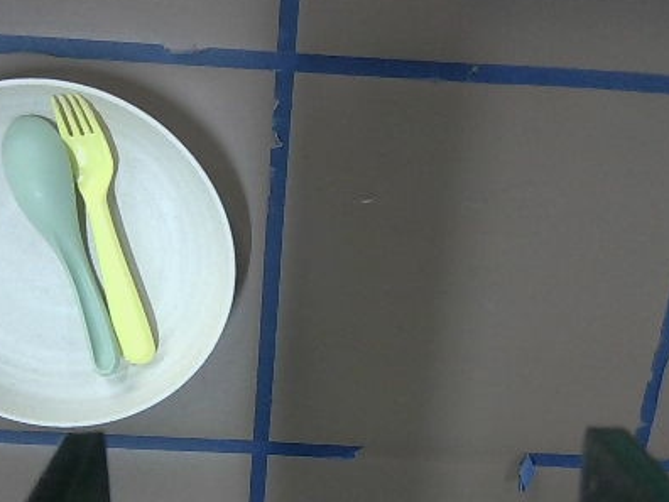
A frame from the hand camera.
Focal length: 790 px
The side-to-side move that centers the gripper on the slim pale-yellow plastic fork at (78,122) is 13 cm left.
In the pointing direction, the distance still to close between the jaws and the slim pale-yellow plastic fork at (78,122) is 27 cm.
The tool-frame vertical offset from the gripper line to the slim pale-yellow plastic fork at (78,122) comes out to 5 cm up.
